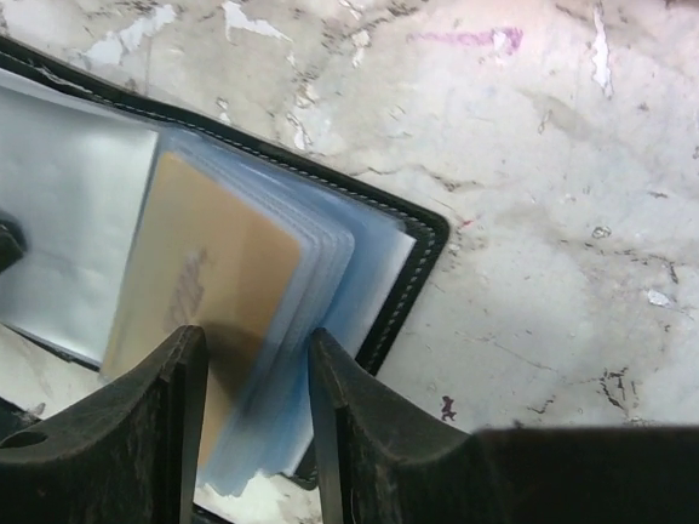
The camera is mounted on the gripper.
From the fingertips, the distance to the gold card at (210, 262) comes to 1.0 in.
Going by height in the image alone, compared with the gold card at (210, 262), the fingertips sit lower.
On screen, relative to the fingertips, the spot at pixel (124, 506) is lower.
